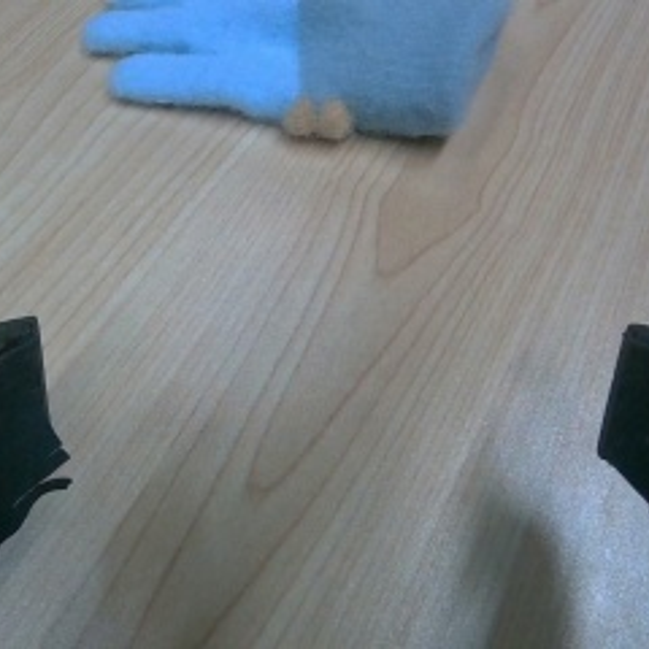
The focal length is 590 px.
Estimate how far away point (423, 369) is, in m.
0.12
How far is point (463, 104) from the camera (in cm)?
17.1
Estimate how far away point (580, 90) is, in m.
0.17
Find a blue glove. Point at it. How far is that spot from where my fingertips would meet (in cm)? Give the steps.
Where the fingertips would meet: pixel (320, 363), depth: about 11.4 cm
Blue glove: pixel (331, 68), depth: about 16.0 cm
Ahead = object depth - fingertip depth = 16.0 - 11.4 = 4.6 cm
Right of the fingertips: about 0.7 cm
Down from the fingertips: about -7.7 cm
Distance = sqrt(ahead^2 + right^2 + down^2) = sqrt(4.6^2 + 0.7^2 + (-7.7)^2) = 9.0 cm
